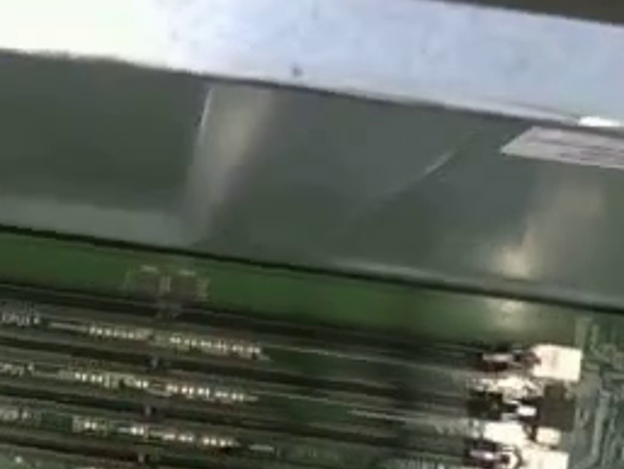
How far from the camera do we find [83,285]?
0.659 feet

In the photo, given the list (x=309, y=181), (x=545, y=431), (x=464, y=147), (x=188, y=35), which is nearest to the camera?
(x=188, y=35)

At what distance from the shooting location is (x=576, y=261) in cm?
17.6

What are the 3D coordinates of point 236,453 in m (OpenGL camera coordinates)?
(-0.016, -0.046, -0.202)

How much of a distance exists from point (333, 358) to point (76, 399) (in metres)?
0.06

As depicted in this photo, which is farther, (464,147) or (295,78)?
(464,147)

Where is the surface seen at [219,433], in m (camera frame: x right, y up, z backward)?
(-0.019, -0.042, -0.201)

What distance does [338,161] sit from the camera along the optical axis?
0.13 m

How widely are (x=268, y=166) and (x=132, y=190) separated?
0.166 feet

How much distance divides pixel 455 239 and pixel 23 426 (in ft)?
0.31

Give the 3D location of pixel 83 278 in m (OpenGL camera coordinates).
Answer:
(-0.048, -0.009, -0.201)

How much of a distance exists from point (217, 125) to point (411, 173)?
0.084 ft

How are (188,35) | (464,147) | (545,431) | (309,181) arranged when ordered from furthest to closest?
(545,431) > (309,181) > (464,147) > (188,35)

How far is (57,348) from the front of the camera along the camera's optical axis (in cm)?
19.8

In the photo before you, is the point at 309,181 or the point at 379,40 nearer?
the point at 379,40

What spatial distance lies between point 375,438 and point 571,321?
0.164 feet

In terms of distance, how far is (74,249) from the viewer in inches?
7.93

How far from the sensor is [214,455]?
0.20 meters

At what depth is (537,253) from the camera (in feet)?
0.57

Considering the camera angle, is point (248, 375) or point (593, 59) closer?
point (593, 59)

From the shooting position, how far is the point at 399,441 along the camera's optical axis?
0.21 m

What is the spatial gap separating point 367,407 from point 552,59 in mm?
151

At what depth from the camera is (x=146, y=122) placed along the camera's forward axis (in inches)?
5.15
